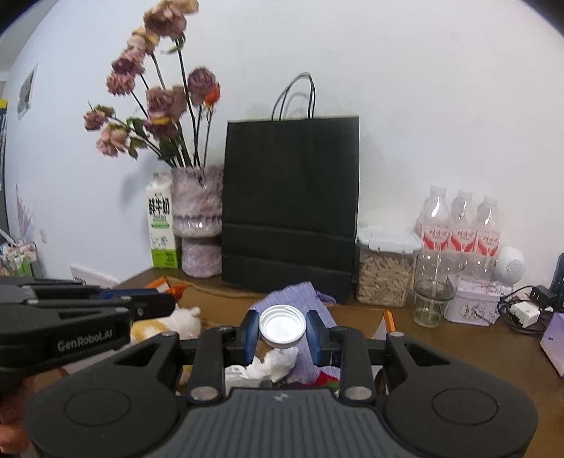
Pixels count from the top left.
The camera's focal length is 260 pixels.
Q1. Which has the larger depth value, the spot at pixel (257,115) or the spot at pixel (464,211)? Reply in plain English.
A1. The spot at pixel (257,115) is more distant.

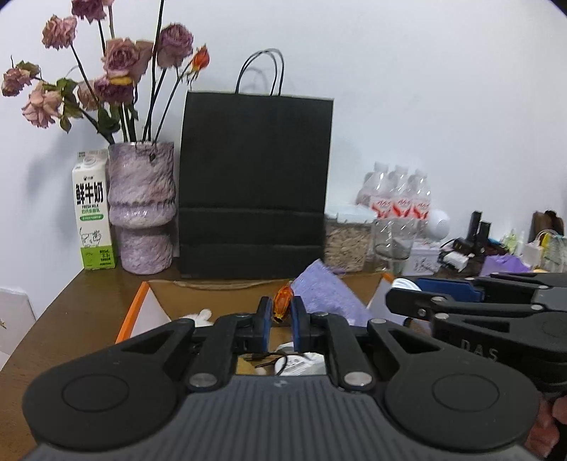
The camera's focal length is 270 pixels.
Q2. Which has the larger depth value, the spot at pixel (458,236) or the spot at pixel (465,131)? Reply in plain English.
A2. The spot at pixel (458,236) is more distant.

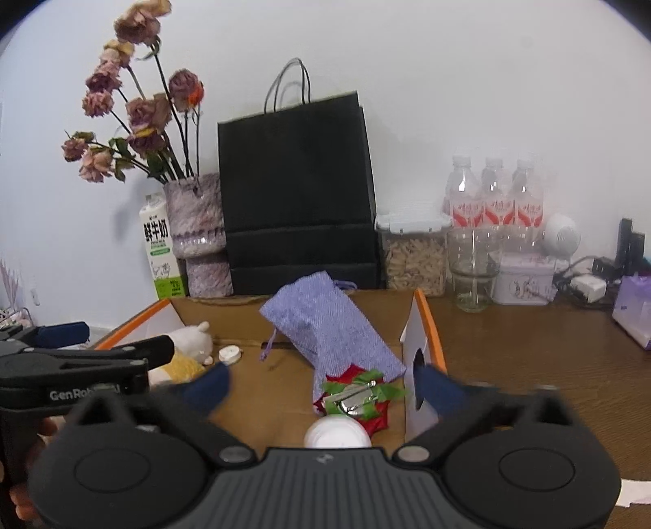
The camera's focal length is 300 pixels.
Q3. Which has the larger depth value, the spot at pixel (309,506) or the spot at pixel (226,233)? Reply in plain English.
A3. The spot at pixel (226,233) is more distant.

